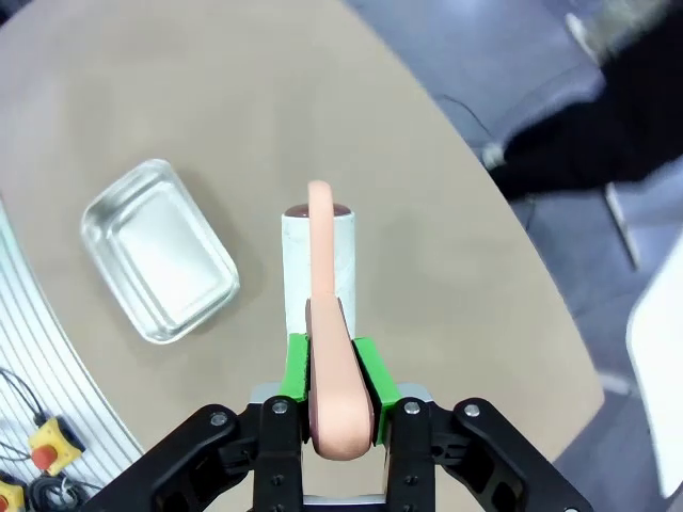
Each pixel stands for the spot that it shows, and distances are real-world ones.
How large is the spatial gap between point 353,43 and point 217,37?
0.196 m

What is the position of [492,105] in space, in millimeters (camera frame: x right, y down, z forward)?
(636, -669, 1469)

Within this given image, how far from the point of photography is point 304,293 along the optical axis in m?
0.202

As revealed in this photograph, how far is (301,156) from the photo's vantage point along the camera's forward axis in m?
0.470

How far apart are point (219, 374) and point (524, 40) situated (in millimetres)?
1960

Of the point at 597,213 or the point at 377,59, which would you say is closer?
the point at 377,59

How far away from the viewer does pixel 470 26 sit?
1.487 meters

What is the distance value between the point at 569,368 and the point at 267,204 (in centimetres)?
50.8

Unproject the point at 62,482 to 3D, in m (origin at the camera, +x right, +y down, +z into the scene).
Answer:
(-0.509, 0.399, 0.484)

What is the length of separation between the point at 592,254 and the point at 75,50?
1.989 m

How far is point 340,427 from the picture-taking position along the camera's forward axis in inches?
4.10

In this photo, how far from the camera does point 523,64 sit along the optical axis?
1.524m

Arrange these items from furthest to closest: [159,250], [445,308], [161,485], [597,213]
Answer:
1. [597,213]
2. [445,308]
3. [159,250]
4. [161,485]

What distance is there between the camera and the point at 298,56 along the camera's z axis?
48.0 cm

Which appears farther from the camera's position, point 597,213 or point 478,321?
point 597,213

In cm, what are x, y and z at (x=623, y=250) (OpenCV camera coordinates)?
(143.7, -6.3, 161.6)

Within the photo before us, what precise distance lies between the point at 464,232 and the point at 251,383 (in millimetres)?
335

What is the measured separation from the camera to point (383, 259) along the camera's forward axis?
18.81 inches

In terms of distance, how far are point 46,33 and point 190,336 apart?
558 millimetres

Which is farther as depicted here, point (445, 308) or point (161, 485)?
point (445, 308)

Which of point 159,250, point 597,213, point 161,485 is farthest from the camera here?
point 597,213

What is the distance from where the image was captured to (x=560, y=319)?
20.35 inches

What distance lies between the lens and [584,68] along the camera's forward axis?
5.280 ft
